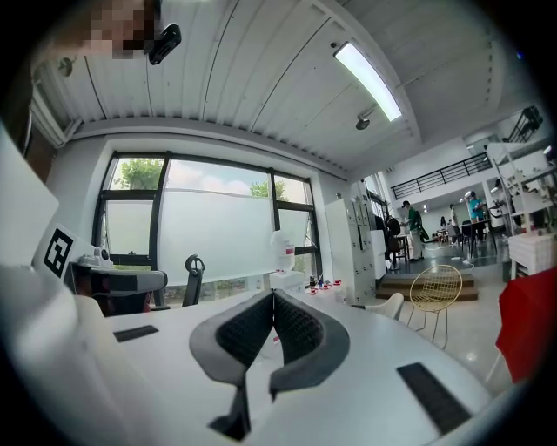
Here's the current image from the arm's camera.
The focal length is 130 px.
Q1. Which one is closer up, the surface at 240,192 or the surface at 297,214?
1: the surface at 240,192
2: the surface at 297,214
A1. 1: the surface at 240,192

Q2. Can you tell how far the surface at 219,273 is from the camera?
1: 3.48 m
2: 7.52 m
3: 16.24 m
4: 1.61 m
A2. 4: 1.61 m

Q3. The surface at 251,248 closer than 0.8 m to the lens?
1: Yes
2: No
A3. 2: No

